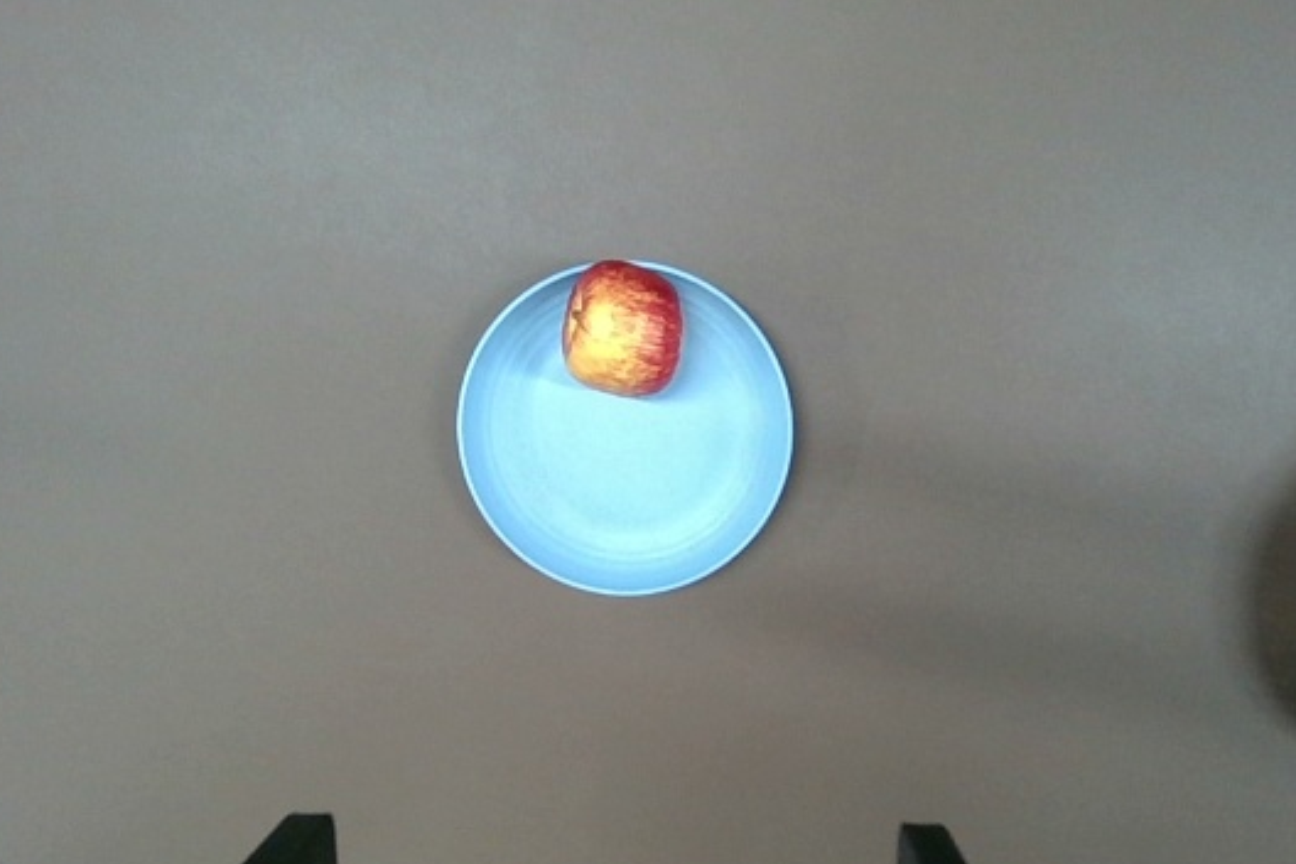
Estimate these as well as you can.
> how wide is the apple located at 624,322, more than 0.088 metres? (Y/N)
N
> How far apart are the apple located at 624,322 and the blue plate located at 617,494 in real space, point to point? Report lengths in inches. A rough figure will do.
Best guess: 5 inches.
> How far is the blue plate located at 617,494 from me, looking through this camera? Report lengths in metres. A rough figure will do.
About 0.60 metres.
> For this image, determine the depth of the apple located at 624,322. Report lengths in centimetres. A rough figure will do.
Depth: 52 centimetres.
